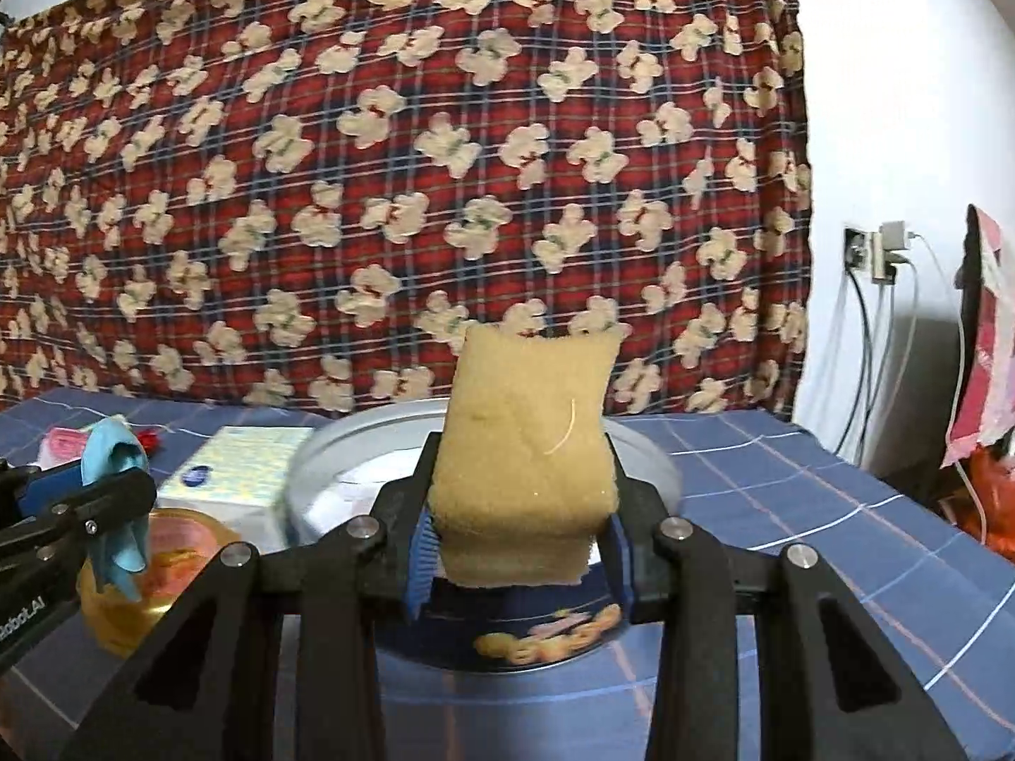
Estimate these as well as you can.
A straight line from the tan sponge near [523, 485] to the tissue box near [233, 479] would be 25.2 cm long.
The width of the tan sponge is 3.8 cm.
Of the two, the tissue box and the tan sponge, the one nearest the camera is the tan sponge.
